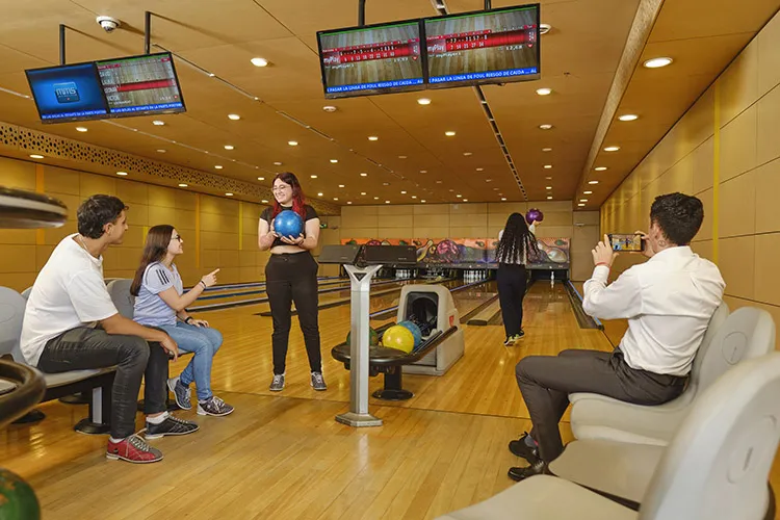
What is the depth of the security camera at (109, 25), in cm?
407.0
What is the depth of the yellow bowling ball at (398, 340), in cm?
350.0
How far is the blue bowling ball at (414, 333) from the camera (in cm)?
368.2
